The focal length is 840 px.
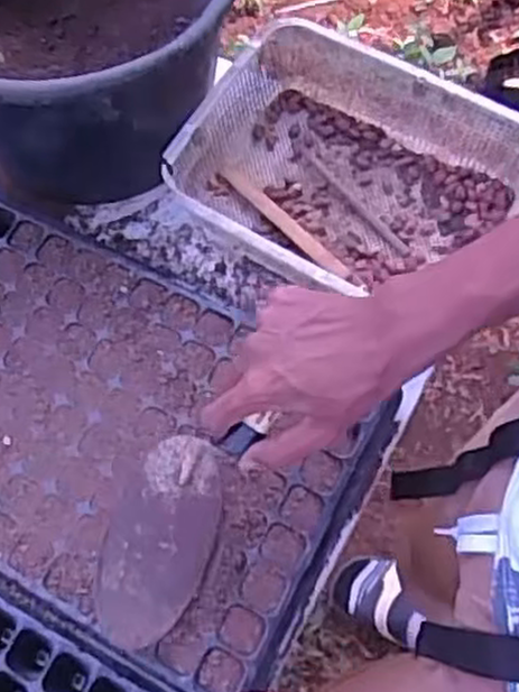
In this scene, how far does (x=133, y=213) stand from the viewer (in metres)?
0.79

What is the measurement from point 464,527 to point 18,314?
15.21 inches

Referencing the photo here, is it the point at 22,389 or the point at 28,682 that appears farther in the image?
the point at 22,389

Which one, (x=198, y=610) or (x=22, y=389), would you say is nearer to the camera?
(x=198, y=610)

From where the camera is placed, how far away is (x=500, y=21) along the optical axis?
1.68m

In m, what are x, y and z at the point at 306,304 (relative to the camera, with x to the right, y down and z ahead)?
(0.029, -0.026, 0.525)

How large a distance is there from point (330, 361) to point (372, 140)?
35.7 centimetres

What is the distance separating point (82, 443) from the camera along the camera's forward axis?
2.143ft

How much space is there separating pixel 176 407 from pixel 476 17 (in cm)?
133.5

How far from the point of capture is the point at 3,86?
56.2 centimetres

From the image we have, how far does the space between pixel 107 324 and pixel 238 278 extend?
13.3 cm

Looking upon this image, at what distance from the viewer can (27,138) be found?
66.8 centimetres

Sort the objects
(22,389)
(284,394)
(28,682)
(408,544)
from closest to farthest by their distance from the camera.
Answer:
(284,394), (28,682), (22,389), (408,544)

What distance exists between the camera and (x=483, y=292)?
48.0 cm

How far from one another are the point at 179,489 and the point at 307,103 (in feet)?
1.38

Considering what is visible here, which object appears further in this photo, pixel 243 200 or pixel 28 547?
pixel 243 200

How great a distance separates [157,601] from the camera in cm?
57.4

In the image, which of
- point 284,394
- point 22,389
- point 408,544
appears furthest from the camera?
point 408,544

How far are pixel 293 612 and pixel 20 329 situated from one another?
1.016 feet

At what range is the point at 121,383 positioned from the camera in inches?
26.44

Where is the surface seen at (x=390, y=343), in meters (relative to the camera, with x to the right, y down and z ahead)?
(0.076, -0.002, 0.502)

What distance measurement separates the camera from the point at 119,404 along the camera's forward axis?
0.67m

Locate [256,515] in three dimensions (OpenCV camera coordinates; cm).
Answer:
(-0.3, 12.4, 63.1)
